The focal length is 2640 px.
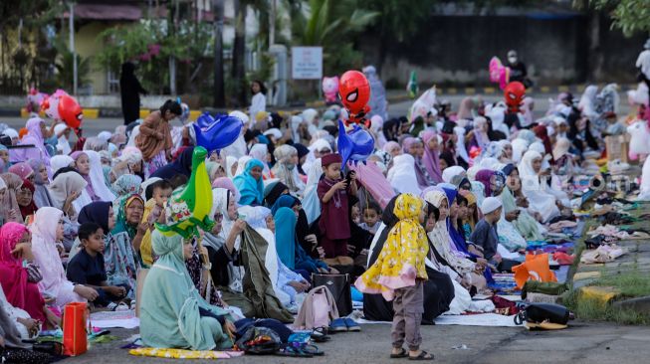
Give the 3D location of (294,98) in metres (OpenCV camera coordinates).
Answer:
(-0.77, -2.07, 65.79)

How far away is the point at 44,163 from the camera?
79.1ft

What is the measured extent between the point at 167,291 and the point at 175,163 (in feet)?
25.5

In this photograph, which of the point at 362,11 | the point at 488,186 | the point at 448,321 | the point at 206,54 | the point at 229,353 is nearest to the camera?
the point at 229,353

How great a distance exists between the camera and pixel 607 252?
81.8 ft

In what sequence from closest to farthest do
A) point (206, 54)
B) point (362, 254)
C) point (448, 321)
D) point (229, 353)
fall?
1. point (229, 353)
2. point (448, 321)
3. point (362, 254)
4. point (206, 54)

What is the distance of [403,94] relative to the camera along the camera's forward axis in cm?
7759

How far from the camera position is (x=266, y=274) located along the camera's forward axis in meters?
19.7

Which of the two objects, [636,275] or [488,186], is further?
[488,186]

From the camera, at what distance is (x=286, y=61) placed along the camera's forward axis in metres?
62.8

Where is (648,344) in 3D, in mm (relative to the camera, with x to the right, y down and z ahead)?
(2103, 1058, 17185)

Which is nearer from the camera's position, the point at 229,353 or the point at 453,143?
the point at 229,353

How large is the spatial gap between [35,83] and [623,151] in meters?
20.6

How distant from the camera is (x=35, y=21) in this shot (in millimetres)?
59066

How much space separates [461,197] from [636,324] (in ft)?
19.4

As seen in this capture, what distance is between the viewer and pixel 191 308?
1662cm

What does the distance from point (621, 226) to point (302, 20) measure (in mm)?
40318

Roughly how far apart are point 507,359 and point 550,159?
22.9m

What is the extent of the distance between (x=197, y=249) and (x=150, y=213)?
2786 millimetres

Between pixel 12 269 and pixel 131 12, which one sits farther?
pixel 131 12

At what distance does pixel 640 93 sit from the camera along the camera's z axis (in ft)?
157

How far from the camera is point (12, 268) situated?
57.3 ft

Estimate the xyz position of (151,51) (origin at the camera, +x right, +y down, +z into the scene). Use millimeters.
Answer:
(-3728, -2817, 56885)
